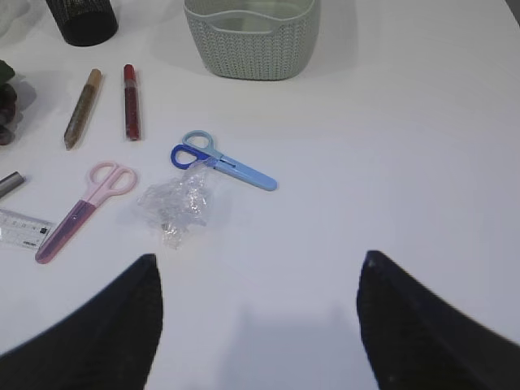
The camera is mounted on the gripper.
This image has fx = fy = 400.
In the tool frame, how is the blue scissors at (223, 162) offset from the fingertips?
left by 0.031 m, down by 0.084 m and forward by 0.292 m
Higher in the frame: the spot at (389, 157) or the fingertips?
the spot at (389, 157)
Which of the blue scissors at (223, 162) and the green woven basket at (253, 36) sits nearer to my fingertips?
the blue scissors
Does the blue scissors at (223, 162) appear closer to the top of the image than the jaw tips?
yes
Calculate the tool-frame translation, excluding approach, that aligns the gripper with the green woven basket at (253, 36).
right by 0.002 m and up by 0.034 m
